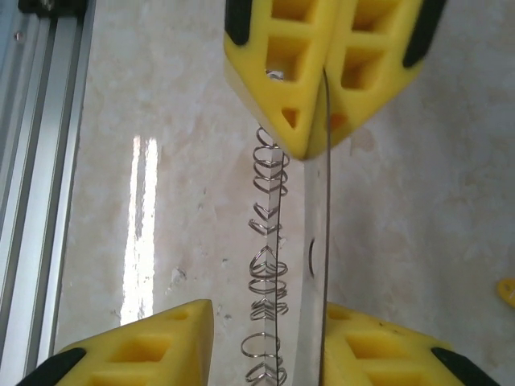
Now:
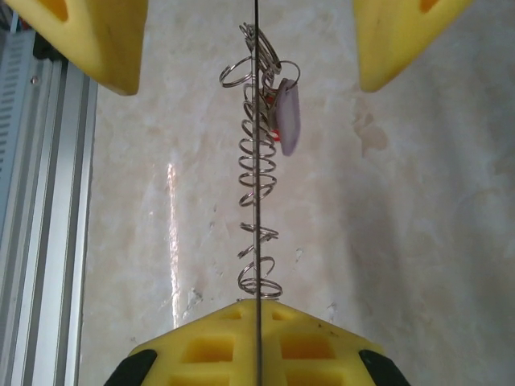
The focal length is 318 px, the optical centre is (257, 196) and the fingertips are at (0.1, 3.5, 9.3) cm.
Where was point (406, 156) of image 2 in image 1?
[390, 159]
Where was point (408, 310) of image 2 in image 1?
[378, 300]
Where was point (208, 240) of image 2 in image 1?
[196, 222]
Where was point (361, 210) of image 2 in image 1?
[344, 205]
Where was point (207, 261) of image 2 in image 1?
[193, 242]
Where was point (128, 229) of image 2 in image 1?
[114, 203]
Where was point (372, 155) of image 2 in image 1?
[359, 155]
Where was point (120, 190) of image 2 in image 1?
[108, 163]
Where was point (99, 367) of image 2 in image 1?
[76, 336]
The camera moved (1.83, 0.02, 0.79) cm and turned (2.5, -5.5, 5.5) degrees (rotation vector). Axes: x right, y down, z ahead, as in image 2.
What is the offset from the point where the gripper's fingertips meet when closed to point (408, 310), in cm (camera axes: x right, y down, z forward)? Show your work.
Same point in image 1: (378, 300)
Lens distortion: small, but the shift is too small to rely on once the turn is undone
Depth ≈ 24.4 cm
Right of the camera ≈ 11.7 cm
Down from the camera ≈ 8.9 cm
Offset = (right, down, depth) - fingertips = (11.7, 8.9, 24.4) - (0.1, 3.5, 9.3) = (11.6, 5.4, 15.1) cm
Would the fingertips close on that exact spot? no
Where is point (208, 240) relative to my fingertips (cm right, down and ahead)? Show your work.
Same point in image 1: (196, 222)
Lens distortion: small
Without the rotation = (196, 222) rotated by (-2.5, 5.5, -5.5) degrees = (230, 240)
Shift in x = 230 - 208 = 22 px
Pixels from centre = 230 - 257 = -27 px
Depth = (focal length × move right - pixels from centre × move ahead) / shift = (318 × 1.83 - (-27) × 0.79) / 22 = (581.94 - (-21.33)) / 22 = 603.27 / 22 = 27.4 cm
Right of the camera = (x - centre x) × depth / focal length = (208 - 257) × 27.4 / 318 = -4.2 cm
Down from the camera = (y - centre y) × depth / focal length = (240 - 196) × 27.4 / 318 = 3.8 cm
Offset = (right, down, depth) - fingertips = (-4.2, 3.8, 27.4) - (0.1, 3.5, 9.3) = (-4.3, 0.3, 18.1) cm
Would the fingertips close on that exact spot? no
